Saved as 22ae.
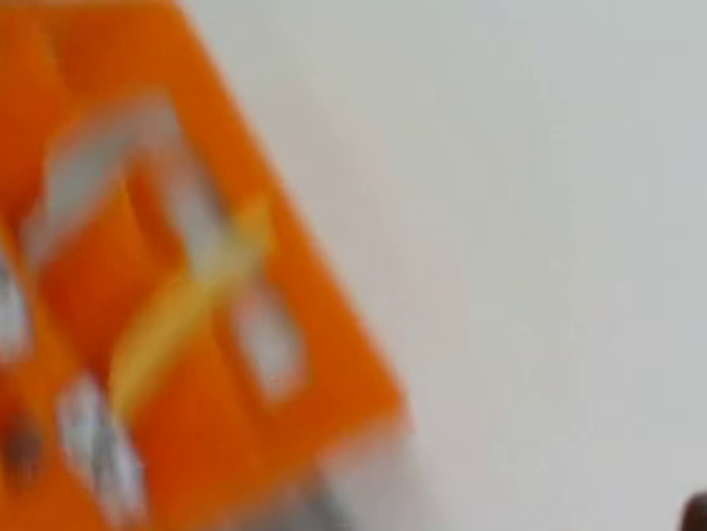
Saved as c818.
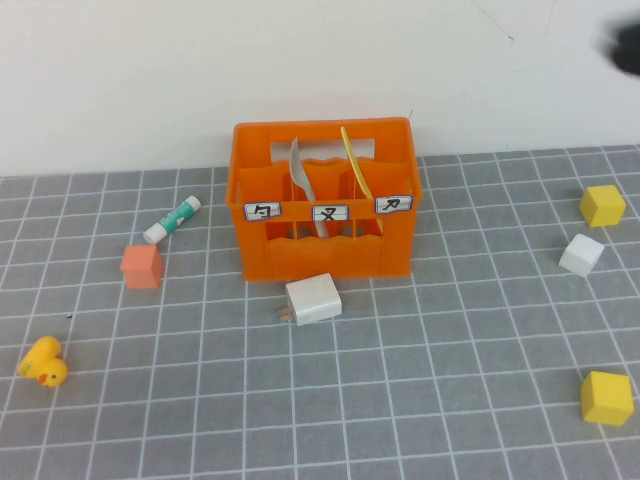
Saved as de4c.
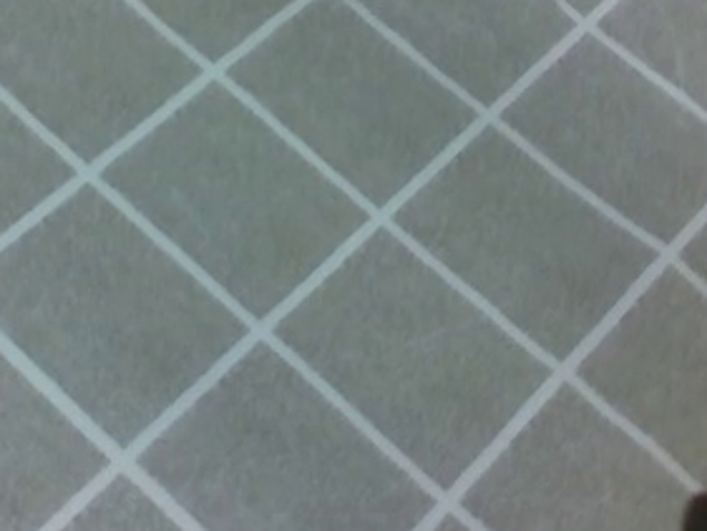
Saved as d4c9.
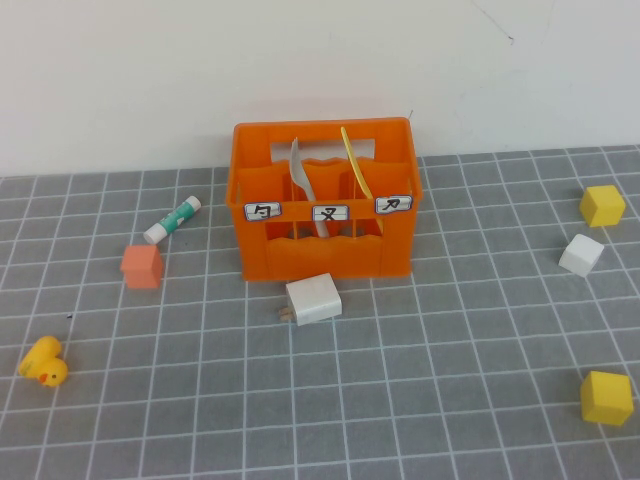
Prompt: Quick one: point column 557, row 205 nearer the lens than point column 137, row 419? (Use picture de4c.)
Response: no

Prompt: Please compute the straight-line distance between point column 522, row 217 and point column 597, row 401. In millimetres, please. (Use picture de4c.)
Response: 43 millimetres

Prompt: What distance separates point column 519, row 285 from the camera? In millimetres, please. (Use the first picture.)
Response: 630 millimetres

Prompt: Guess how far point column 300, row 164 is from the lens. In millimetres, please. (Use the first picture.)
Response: 678 millimetres

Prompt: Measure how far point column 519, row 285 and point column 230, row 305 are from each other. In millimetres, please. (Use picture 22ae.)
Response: 125 millimetres

